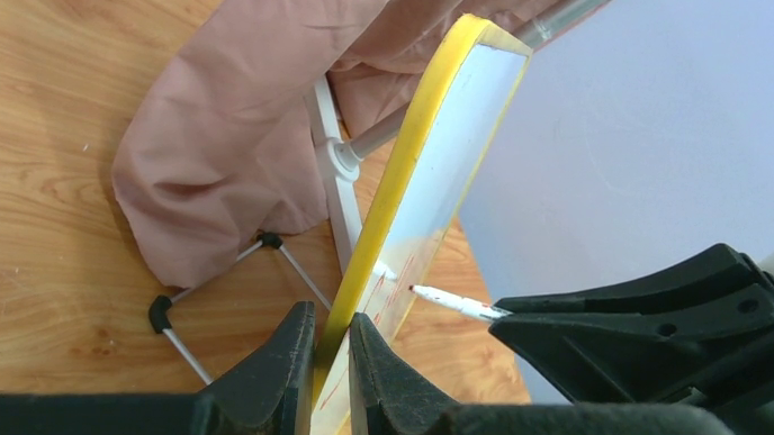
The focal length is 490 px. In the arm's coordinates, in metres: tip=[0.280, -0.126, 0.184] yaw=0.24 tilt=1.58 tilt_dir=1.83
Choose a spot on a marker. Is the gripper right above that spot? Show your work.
Marker: pixel (478, 310)
Going straight down, the gripper lands at: (331, 319)
Gap right in the picture ≈ 0.122 m
Gap up in the picture ≈ 0.071 m
Picture right, in the arm's axes = (cos(yaw), sin(yaw)) = (cos(0.24), sin(0.24)) = (0.971, 0.238)
Picture up, in the arm's axes = (-sin(yaw), cos(yaw)) = (-0.238, 0.971)
Move = gap right * picture right + gap up * picture up = 0.122 * (0.971, 0.238) + 0.071 * (-0.238, 0.971) = (0.102, 0.098) m
New position = tip + move = (0.280, -0.126) + (0.102, 0.098) = (0.382, -0.028) m
Distance to move = sqrt(0.102^2 + 0.098^2) = 0.141 m
Lined up (within 0.02 m)? 0.141 >= 0.02, so no
